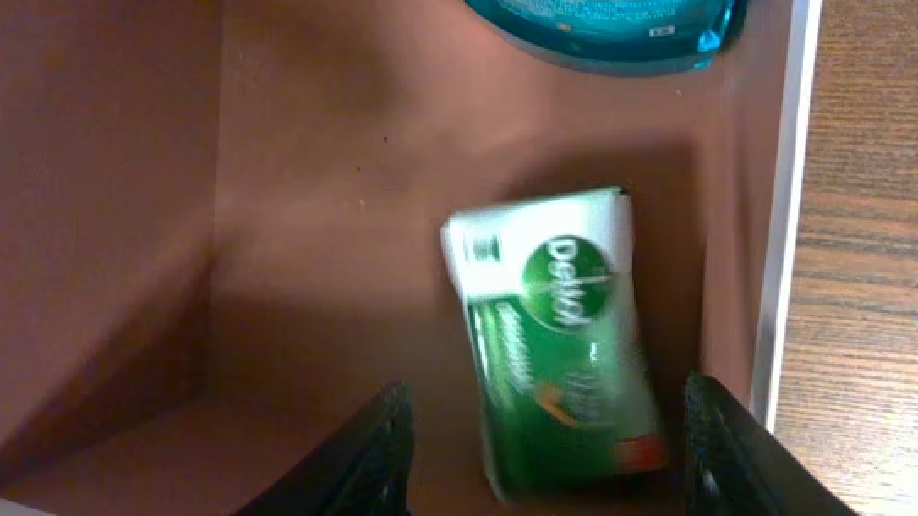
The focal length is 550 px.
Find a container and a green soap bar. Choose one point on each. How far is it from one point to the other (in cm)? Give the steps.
Container: pixel (264, 104), depth ≈ 21.7 cm
Green soap bar: pixel (538, 252), depth ≈ 17.5 cm
Difference in the image plane ≈ 12.1 cm
Depth difference = 21.7 − 17.5 = 4.2 cm
Total distance = √(difference in the image plane² + depth difference²) = √(12.1² + 4.2²) = 12.8 cm
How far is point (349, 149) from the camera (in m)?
0.21
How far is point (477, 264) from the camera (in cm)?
17.7
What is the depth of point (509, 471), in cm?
18.3
